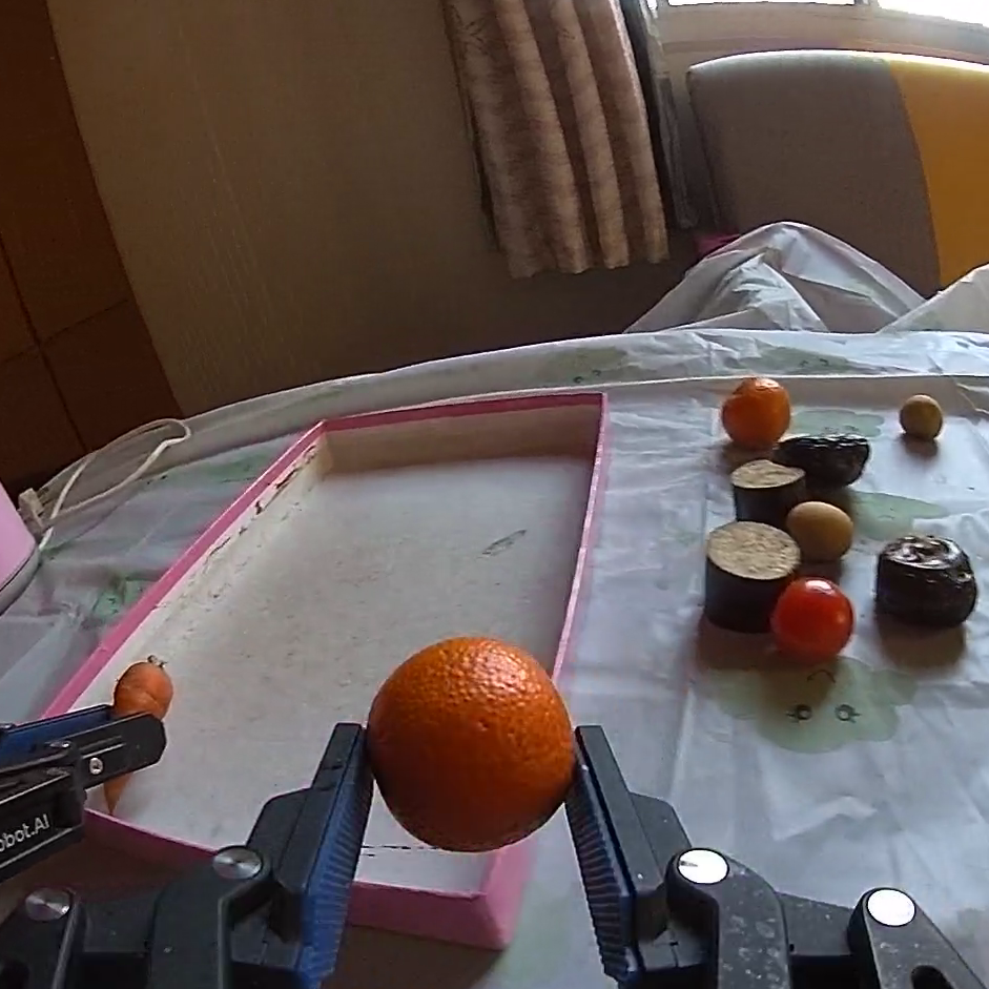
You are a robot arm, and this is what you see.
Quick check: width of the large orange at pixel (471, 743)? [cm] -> 3.4 cm
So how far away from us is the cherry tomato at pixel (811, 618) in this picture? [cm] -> 18.5 cm
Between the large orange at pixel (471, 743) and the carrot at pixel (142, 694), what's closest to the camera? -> the large orange
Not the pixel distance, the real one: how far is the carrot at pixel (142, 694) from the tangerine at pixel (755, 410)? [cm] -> 31.1 cm
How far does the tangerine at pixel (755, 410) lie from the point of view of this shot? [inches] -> 12.1 in
